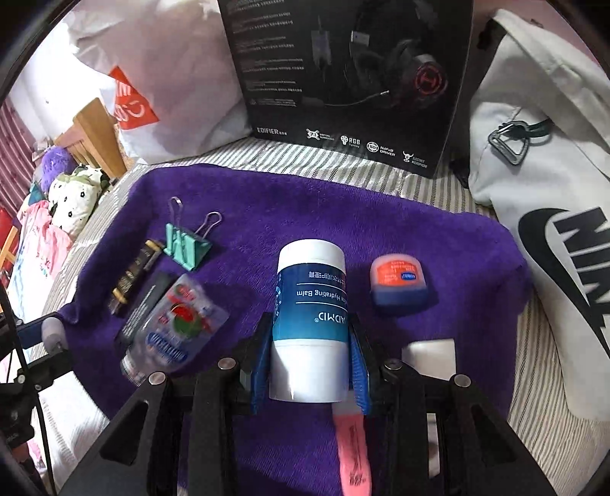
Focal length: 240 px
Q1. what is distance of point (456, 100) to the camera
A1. 4.8in

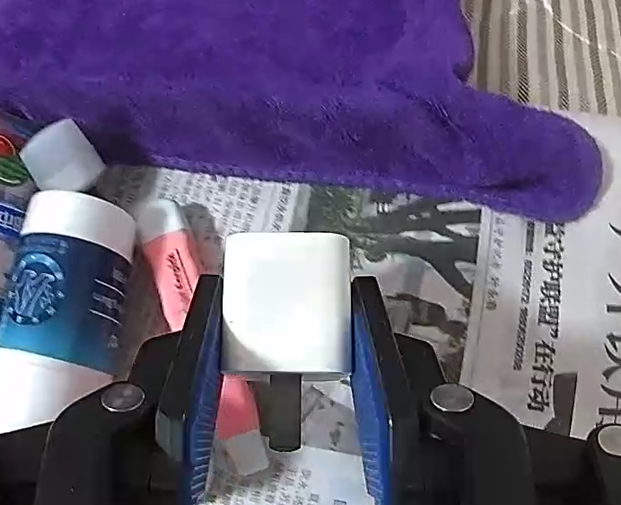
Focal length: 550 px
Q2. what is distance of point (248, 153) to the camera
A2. 6.6in

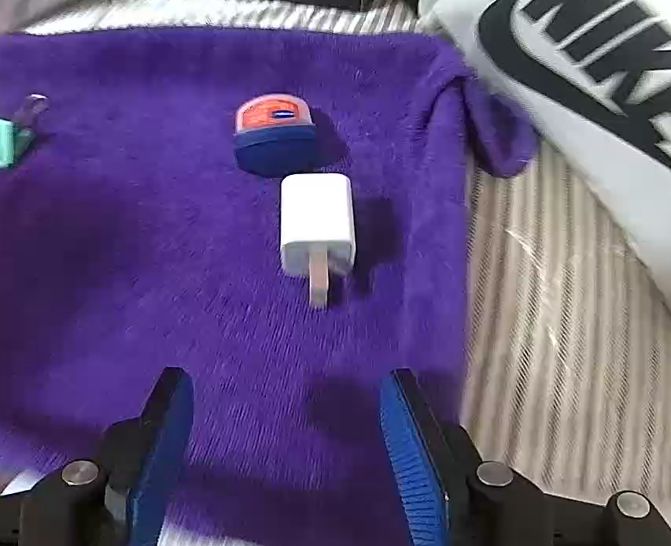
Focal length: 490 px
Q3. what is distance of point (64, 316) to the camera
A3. 6.9in

